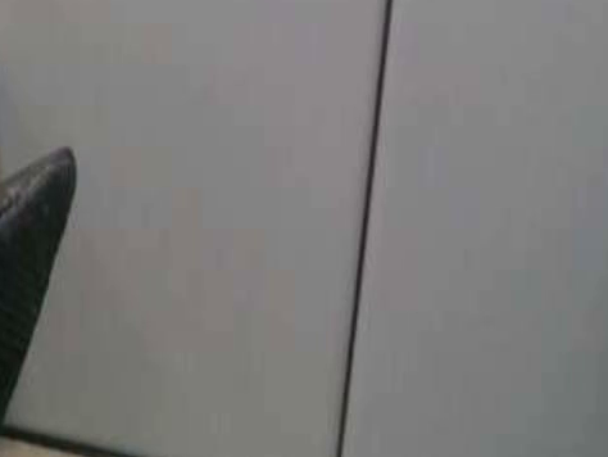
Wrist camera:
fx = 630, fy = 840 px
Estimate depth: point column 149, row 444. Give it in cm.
About 97.9cm
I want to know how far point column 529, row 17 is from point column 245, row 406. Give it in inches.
About 22.3in
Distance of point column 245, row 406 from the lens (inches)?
About 37.2in
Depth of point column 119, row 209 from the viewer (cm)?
About 89.5cm
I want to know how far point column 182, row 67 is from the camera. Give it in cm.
About 83.8cm
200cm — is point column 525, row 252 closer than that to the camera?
Yes
